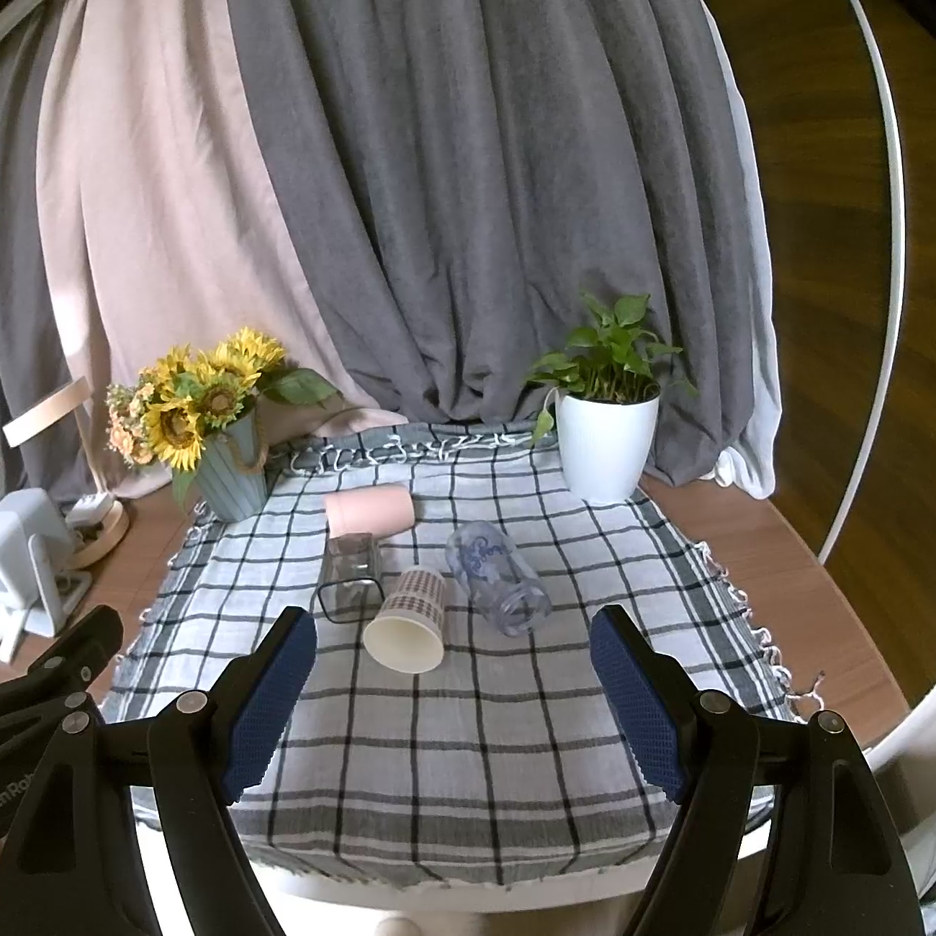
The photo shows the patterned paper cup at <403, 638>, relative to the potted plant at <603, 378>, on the left.
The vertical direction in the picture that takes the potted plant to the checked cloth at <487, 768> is down.
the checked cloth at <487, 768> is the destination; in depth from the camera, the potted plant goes closer
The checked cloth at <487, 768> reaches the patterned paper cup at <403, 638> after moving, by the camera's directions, 71 millimetres left, 92 millimetres up and 71 millimetres forward.
